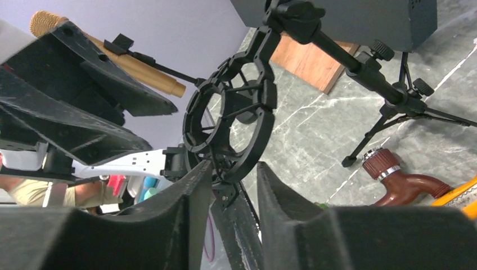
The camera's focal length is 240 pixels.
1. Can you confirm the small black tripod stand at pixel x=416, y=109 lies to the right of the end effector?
yep
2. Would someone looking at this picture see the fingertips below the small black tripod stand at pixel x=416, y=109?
yep
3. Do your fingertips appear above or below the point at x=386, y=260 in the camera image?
above
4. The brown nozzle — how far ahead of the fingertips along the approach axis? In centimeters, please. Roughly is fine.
5 centimeters
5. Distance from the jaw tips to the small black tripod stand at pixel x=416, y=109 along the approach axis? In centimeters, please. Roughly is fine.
11 centimeters
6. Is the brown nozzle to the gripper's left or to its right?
right
